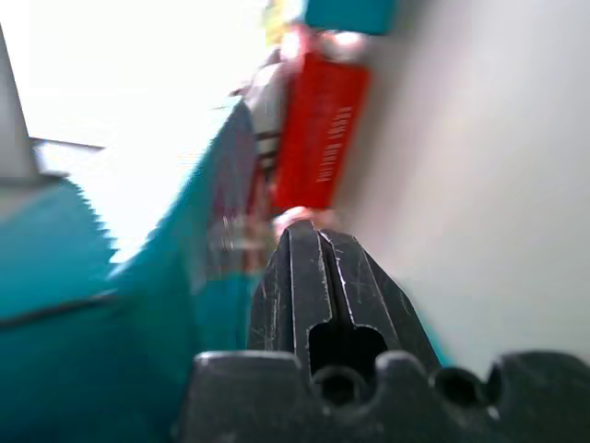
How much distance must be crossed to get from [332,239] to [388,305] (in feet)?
0.07

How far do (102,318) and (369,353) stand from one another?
4.9 cm

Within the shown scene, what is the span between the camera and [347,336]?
0.07m

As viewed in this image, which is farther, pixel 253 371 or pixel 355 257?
pixel 355 257

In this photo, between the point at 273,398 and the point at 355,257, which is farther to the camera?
the point at 355,257

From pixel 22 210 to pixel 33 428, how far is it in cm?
5.8

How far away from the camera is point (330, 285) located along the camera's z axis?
0.07 m

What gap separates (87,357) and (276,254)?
4.2 cm

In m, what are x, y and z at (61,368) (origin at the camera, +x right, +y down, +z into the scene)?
(-0.041, 0.027, 0.065)

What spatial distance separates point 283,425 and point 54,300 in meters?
0.05

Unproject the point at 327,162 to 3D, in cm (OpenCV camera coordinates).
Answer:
(4.5, -7.1, 44.4)

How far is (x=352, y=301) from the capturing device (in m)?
0.07

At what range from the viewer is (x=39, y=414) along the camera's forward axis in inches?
2.55

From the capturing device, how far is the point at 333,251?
79mm

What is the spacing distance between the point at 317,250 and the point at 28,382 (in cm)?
5.9

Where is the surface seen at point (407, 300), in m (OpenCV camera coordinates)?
(0.023, 0.015, 0.070)

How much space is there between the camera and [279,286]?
2.83 inches

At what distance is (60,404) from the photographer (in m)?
0.07

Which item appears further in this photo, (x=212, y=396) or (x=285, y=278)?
(x=285, y=278)

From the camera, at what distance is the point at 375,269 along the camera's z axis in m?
0.07

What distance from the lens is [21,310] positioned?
6.4 cm
